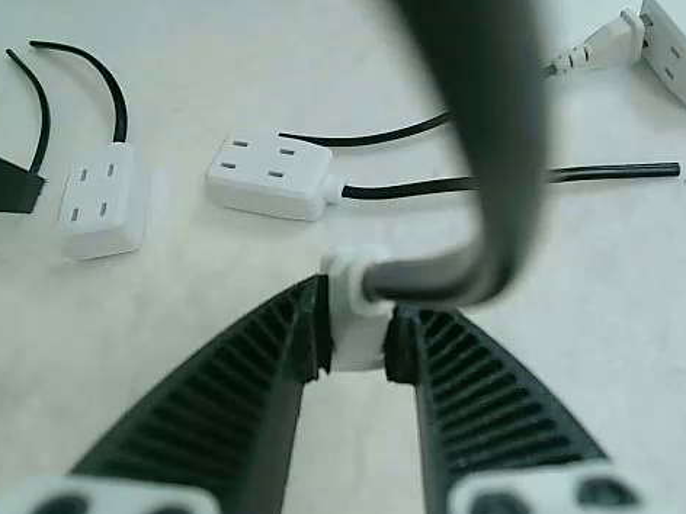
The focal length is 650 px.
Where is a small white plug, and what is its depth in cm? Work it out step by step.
Location: (105, 204)
Endpoints: (103, 148), (103, 256)
Size in the image = 256 - 148 = 108 px
Physical size ≈ 4.6 cm
Distance = focal length · physical size / size in the image = 650 · 4.6 / 108 = 27.7 cm
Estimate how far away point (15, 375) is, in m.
0.243
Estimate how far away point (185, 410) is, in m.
0.091
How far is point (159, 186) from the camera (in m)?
0.287
